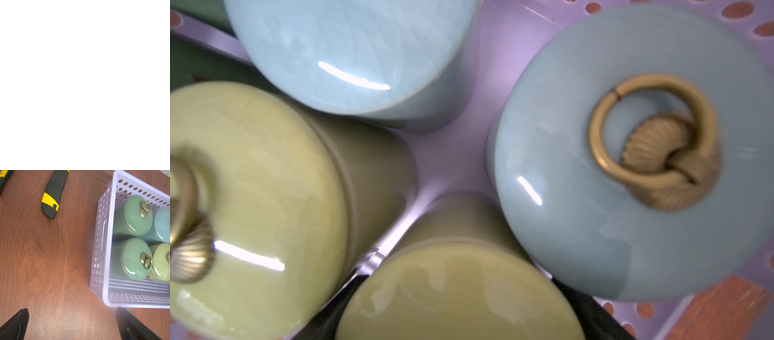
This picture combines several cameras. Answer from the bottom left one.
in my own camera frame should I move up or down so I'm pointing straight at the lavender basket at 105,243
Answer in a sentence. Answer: Nudge it up.
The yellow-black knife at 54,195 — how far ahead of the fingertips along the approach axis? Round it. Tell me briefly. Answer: 19 centimeters ahead.
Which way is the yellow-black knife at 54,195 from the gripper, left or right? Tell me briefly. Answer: Hmm, left.
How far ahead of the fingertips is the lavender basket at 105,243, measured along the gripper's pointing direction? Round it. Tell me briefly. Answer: Close to 11 centimeters.
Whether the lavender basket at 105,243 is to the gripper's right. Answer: yep
